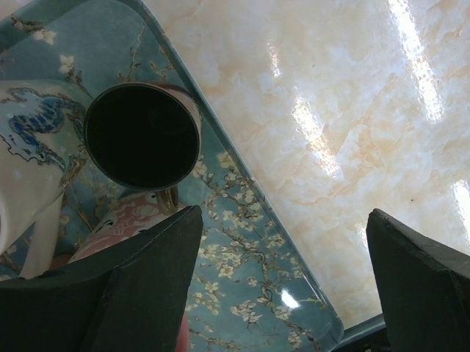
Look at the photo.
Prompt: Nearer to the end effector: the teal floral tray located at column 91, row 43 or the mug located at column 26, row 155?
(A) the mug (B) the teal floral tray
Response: (A)

